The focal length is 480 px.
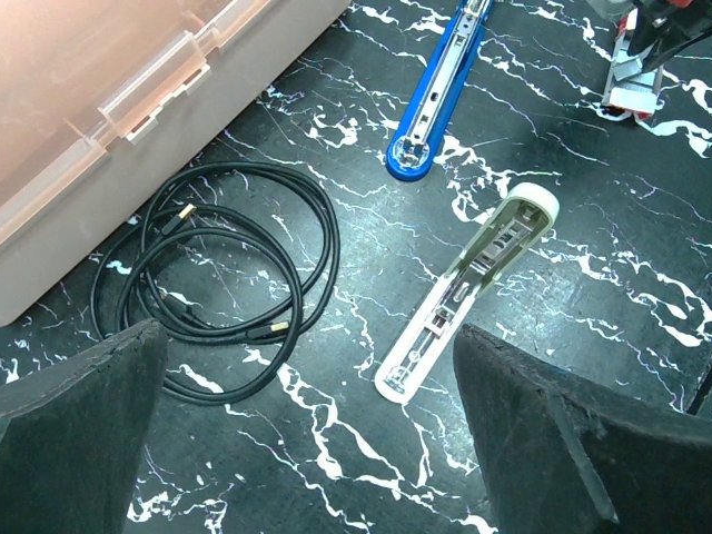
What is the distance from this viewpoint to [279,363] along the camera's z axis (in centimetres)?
33.8

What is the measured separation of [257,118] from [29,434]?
35.9cm

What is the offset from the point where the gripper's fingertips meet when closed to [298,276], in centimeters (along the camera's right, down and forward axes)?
(-2.9, -1.2, 21.8)

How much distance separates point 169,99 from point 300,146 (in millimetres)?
131

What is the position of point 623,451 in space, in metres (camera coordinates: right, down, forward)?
(0.038, 0.026, 0.071)

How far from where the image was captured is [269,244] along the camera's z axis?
368mm

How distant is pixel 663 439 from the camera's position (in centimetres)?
6.4

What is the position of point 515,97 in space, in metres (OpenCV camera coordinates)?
(0.131, -0.141, 0.410)

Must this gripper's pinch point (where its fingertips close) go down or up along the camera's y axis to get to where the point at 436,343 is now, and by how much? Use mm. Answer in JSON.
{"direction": "down", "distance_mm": 36}

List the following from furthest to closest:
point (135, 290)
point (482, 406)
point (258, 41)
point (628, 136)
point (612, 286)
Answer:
point (628, 136) > point (612, 286) > point (135, 290) > point (258, 41) > point (482, 406)

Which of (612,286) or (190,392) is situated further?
(612,286)

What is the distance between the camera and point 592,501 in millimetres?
78

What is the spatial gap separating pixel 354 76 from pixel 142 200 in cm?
20.3

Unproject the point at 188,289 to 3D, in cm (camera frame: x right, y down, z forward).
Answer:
(-12.9, 1.8, 36.1)

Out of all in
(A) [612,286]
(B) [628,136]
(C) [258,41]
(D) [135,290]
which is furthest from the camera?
(B) [628,136]

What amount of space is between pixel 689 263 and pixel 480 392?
0.336 metres

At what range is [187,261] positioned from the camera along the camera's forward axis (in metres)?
0.366

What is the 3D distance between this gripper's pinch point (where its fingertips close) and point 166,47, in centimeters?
20.5

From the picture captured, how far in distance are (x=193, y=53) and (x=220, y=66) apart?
1.52 inches

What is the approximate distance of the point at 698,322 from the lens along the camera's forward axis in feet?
1.214

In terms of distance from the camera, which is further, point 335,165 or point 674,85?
point 674,85

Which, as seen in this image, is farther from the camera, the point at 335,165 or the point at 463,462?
the point at 335,165

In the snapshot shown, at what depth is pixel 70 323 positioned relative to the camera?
0.351 meters

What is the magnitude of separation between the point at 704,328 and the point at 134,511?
43.1cm

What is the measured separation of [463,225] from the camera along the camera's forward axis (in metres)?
0.382

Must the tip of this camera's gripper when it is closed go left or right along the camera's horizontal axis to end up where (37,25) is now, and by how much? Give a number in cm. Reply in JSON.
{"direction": "left", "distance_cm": 13.0}

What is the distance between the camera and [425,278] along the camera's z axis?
371 millimetres
